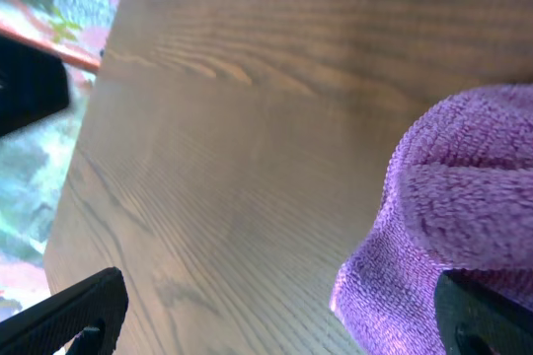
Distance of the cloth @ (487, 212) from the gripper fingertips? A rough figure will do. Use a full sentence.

The distance separating the cloth @ (487, 212) from the fingertips is 6 centimetres.

